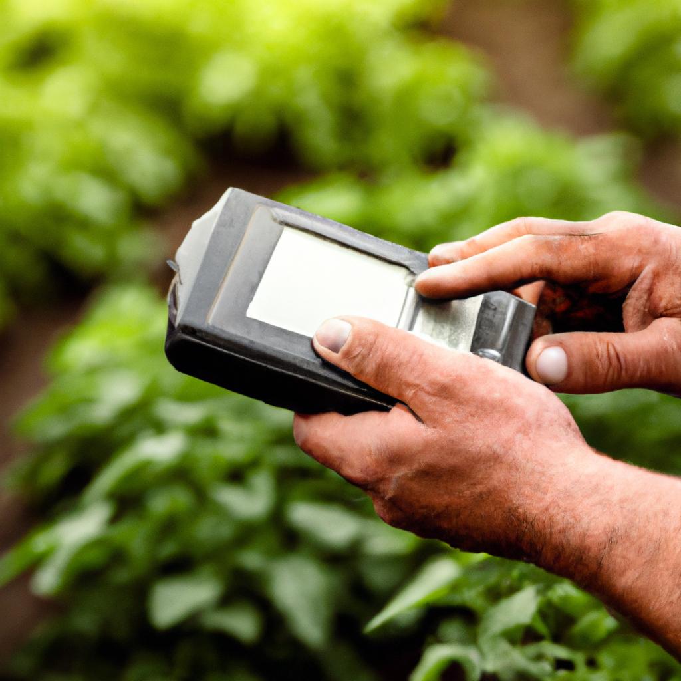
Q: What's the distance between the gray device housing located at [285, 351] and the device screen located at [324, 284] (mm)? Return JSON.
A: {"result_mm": 43}
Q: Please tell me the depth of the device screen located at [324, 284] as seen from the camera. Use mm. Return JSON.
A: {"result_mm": 477}
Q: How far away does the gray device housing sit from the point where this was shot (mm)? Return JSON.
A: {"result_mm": 456}
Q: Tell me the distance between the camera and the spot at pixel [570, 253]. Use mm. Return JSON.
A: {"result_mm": 495}
